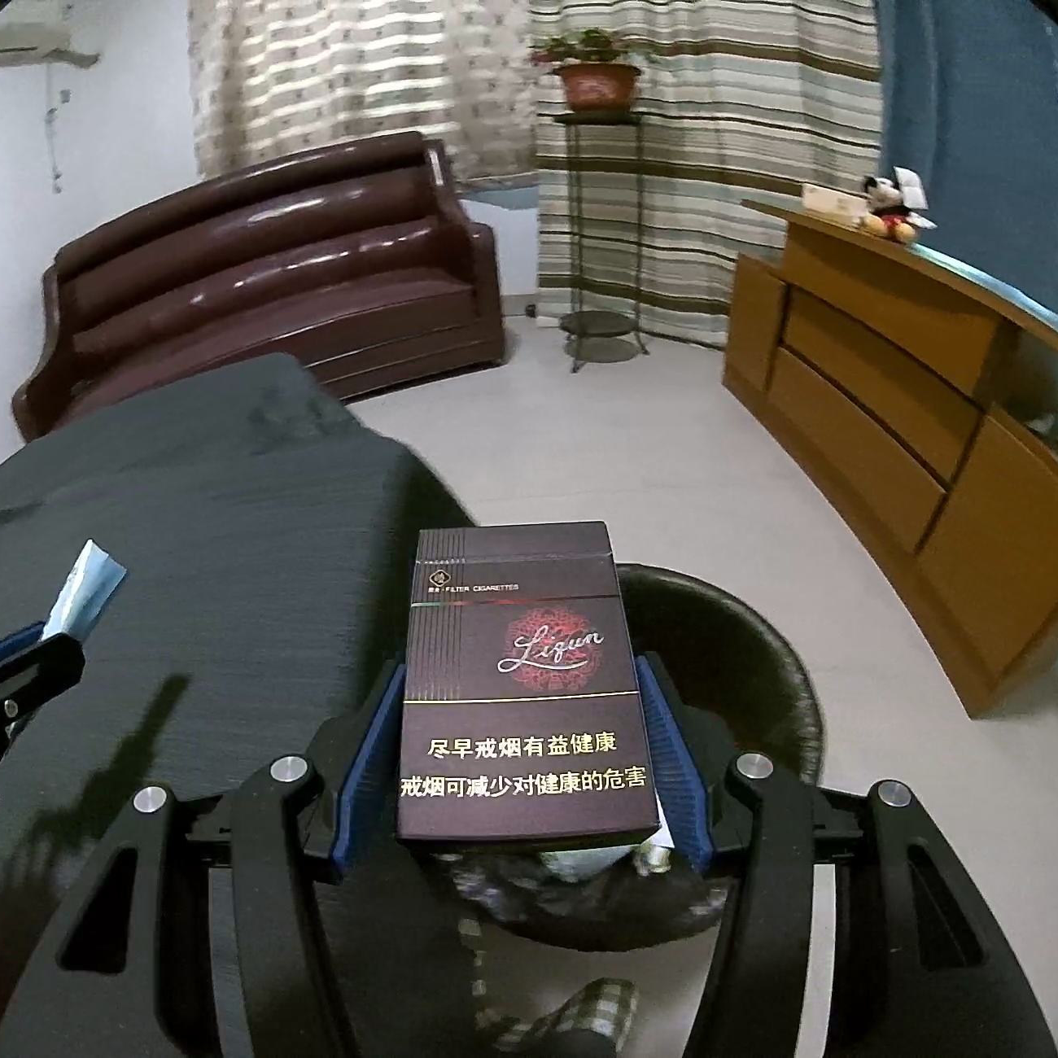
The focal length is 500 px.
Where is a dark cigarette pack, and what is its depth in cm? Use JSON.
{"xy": [523, 744], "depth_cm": 9.8}
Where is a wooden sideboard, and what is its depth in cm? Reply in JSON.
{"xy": [894, 369], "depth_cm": 74.8}
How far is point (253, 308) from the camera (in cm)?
158.7
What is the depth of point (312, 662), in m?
0.172
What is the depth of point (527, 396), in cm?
157.6
